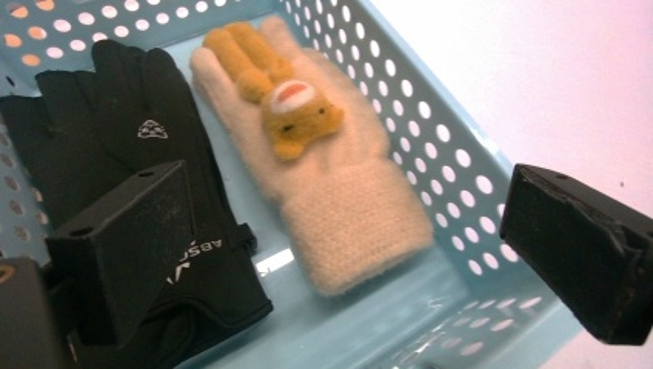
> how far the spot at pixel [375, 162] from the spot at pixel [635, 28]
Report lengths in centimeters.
about 30.9 centimeters
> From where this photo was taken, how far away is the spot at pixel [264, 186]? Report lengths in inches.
about 7.0 inches
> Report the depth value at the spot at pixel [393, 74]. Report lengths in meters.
about 0.174 meters
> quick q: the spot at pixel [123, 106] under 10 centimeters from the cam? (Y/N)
N
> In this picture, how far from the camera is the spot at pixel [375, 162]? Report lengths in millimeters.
about 180 millimeters
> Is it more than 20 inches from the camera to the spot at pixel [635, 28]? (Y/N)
N
